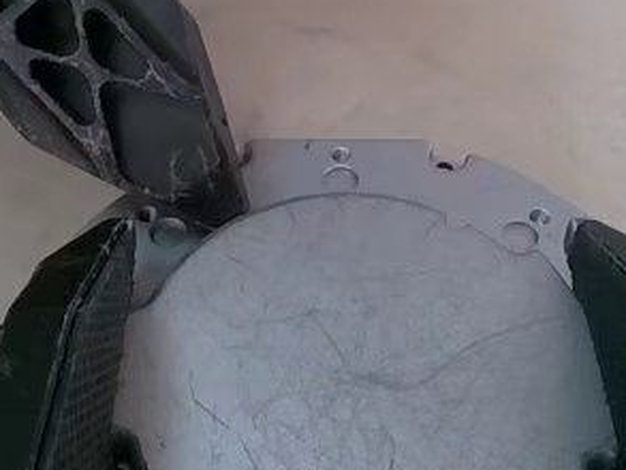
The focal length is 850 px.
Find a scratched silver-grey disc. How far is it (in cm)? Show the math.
Position in the image: (362, 404)
Endpoints: (147, 466), (592, 360)
Apparent span = sqrt((592 - 147)**2 + (466 - 360)**2) = 457 px
Actual span ~ 4.9 cm
Distance from the camera = focal length * actual span / apparent span = 850 * 4.9 / 457 = 9.1 cm
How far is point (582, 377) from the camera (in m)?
0.092
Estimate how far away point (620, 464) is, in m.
0.085
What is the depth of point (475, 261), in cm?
10.2
